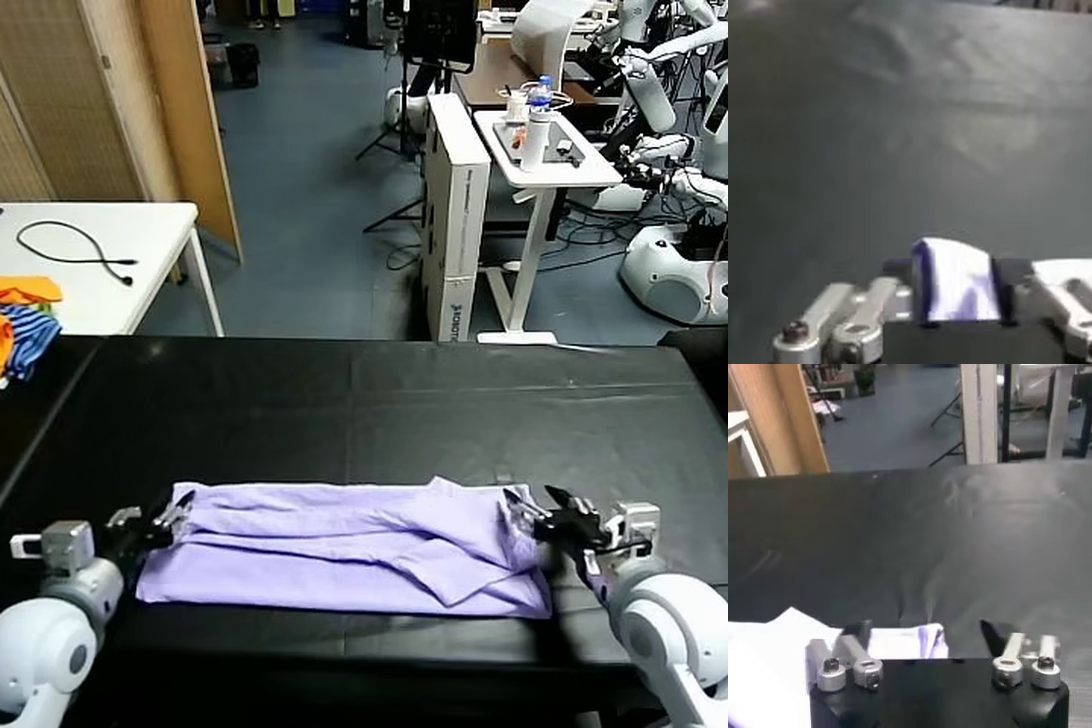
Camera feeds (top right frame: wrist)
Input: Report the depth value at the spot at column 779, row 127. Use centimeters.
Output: Approx. 34.5 centimeters.
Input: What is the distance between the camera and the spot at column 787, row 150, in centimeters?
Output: Approx. 32.7 centimeters.
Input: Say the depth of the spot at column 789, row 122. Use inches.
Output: Approx. 13.8 inches.
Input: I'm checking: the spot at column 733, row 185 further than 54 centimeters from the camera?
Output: No.
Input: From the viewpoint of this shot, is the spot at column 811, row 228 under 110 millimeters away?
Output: No.
